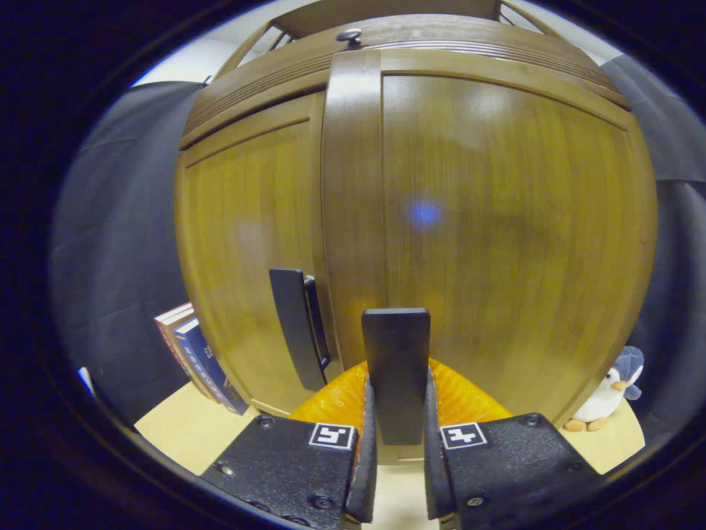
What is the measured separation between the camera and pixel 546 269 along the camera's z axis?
10.9 cm

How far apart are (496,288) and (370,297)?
0.260 feet

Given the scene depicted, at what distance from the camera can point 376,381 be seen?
0.381 feet

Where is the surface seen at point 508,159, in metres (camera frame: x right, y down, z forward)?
(0.087, -0.073, 0.102)

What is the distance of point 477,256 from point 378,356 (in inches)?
3.39

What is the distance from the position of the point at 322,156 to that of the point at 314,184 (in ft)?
0.066

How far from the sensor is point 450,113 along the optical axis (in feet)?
0.350

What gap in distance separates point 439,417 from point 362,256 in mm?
105

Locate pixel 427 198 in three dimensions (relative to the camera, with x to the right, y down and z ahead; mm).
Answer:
(41, -44, 124)

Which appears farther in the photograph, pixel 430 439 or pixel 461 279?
pixel 461 279

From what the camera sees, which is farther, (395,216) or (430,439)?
(395,216)

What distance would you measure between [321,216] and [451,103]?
11.7 centimetres

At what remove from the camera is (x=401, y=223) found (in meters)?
0.132

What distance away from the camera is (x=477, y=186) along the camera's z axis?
4.47 inches

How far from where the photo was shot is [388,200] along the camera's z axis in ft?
0.426

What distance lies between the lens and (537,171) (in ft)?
0.320

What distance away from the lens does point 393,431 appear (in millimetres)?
122

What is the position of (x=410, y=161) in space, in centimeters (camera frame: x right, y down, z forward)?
(3.1, -6.8, 12.1)

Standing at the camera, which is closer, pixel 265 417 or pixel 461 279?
pixel 265 417

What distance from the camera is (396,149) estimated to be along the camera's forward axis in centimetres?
12.1

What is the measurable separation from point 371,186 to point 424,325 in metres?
0.091
